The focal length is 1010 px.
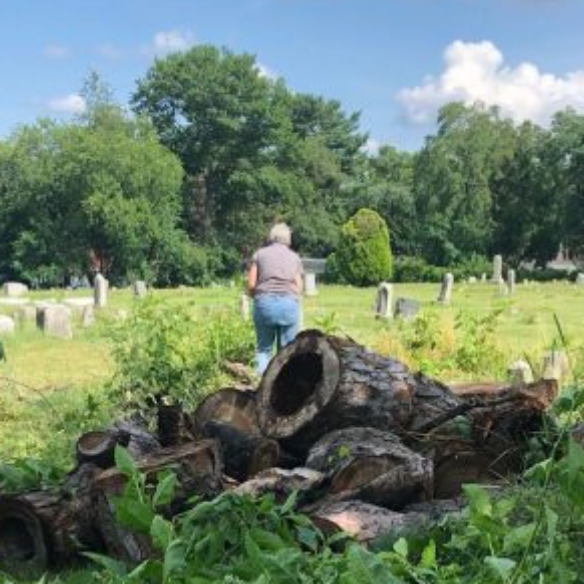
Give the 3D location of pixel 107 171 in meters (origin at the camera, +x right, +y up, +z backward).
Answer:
(-11.21, 7.31, -62.04)

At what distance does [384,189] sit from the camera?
2736 inches

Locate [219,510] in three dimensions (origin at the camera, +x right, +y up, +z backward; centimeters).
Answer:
(-28, -85, -392)

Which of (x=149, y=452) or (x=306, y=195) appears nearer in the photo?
(x=149, y=452)

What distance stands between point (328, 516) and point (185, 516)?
2.69ft

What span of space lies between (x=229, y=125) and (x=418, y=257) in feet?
57.9

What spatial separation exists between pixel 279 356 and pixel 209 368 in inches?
99.2

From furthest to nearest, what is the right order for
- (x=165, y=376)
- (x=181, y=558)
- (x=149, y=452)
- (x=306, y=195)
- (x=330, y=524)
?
(x=306, y=195)
(x=165, y=376)
(x=149, y=452)
(x=330, y=524)
(x=181, y=558)

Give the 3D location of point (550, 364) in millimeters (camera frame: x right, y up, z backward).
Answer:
(2419, -676, -9315)

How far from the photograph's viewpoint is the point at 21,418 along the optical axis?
28.9ft

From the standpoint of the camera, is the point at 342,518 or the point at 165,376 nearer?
the point at 342,518

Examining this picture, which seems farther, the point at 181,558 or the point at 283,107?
the point at 283,107

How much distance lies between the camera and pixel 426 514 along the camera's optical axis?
15.2 feet

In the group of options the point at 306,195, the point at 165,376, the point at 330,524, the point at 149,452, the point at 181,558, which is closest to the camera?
the point at 181,558

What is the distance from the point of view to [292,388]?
601 cm

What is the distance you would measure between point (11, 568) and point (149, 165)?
198 ft

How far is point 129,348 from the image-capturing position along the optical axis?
27.9ft

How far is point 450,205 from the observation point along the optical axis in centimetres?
6425

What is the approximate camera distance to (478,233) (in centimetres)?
6336

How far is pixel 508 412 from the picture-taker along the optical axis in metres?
5.68

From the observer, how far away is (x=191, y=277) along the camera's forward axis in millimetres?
63229

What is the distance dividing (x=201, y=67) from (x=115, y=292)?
1655 inches

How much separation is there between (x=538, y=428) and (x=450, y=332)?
4.96 metres
